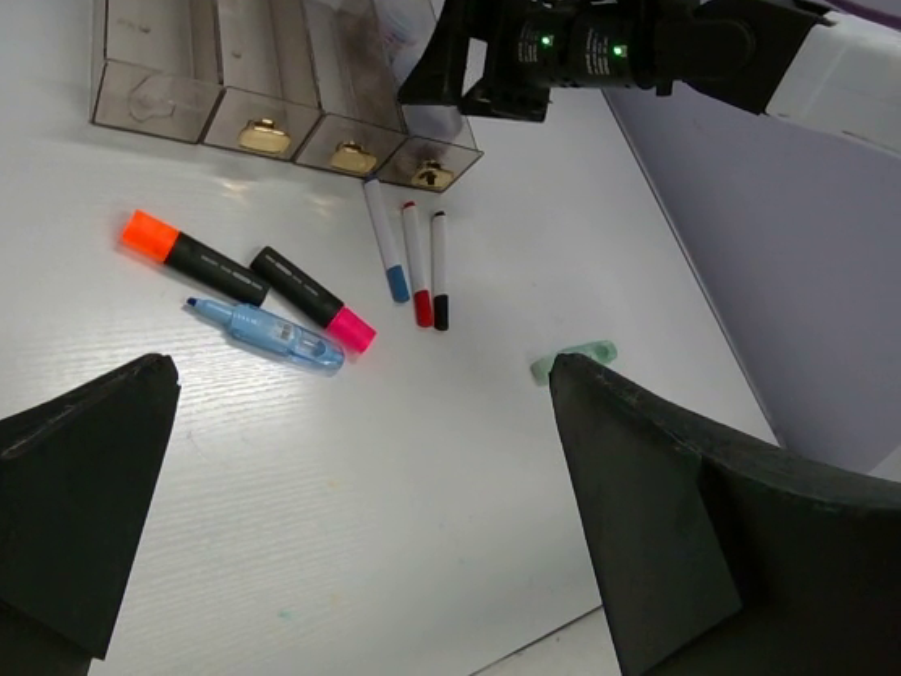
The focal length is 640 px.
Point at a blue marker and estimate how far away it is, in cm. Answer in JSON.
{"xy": [250, 326], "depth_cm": 43.3}
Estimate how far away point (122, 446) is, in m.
0.121
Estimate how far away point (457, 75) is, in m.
0.485
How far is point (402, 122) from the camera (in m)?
0.544
